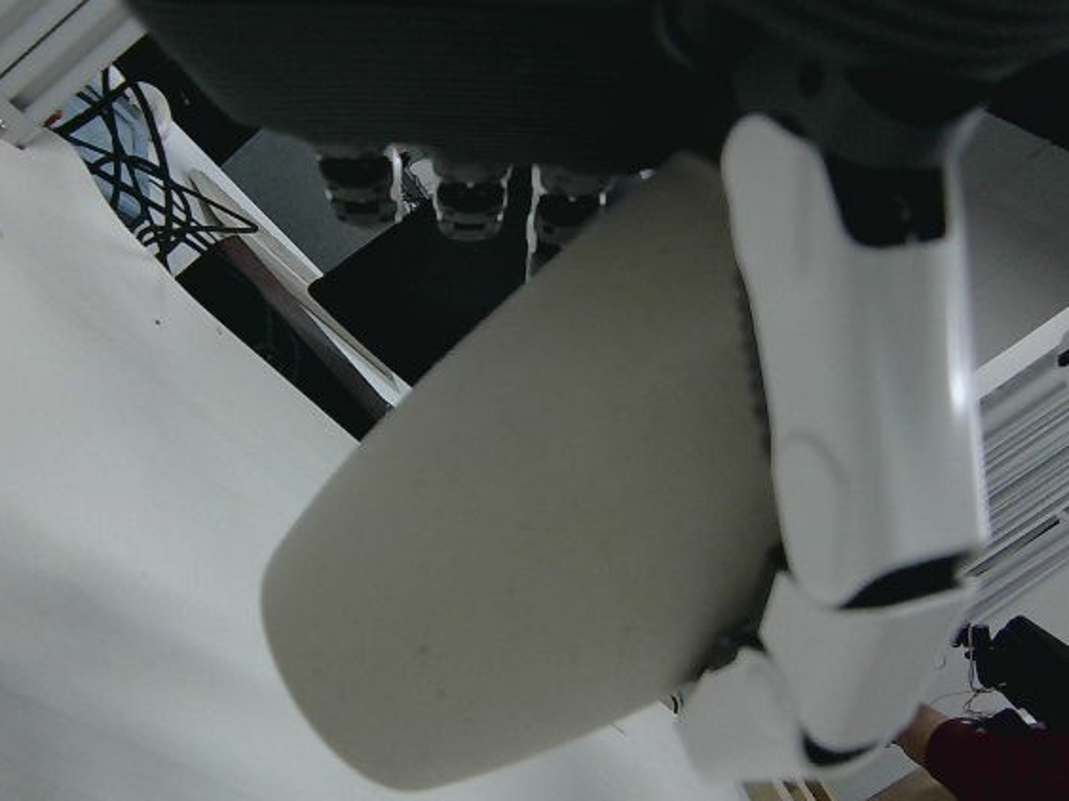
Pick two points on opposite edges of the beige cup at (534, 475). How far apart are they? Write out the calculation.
Real size: about 5.3 cm
Edges: (436, 367), (702, 661)
Size in the image = sqrt((702 - 436)^2 + (661 - 367)^2) = 396 px
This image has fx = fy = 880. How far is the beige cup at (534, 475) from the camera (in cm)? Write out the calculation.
Depth = focal length * real size / size in the image = 880 * 5.3 / 396 = 11.8 cm
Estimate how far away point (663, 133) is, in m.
0.093
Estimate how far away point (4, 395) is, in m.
0.365
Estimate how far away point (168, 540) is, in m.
0.400
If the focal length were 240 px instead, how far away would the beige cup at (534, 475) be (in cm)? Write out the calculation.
Depth = focal length * real size / size in the image = 240 * 5.3 / 396 = 3.2 cm
